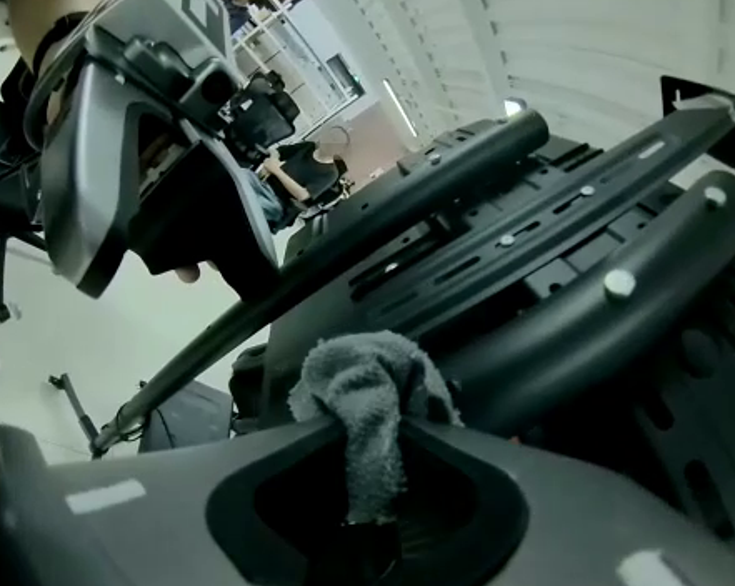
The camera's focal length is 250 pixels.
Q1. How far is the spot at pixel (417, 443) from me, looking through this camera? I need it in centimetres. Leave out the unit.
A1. 8.1

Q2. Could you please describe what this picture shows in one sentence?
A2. A tilted, wide-angle view of an indoor workspace shows a grey cloth hanging over the edge of an opening in a grey device, with dark tubes and slotted metal bars behind it and a person partly visible in the background.

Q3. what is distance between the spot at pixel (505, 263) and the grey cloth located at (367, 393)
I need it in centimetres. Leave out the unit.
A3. 14.8

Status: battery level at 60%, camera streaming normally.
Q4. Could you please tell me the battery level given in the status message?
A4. 60%

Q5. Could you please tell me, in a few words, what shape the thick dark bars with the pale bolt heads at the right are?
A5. Long, rounded tubes.

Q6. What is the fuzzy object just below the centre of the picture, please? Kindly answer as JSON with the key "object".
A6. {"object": "cloth"}

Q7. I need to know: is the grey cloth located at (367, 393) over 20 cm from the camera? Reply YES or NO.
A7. NO

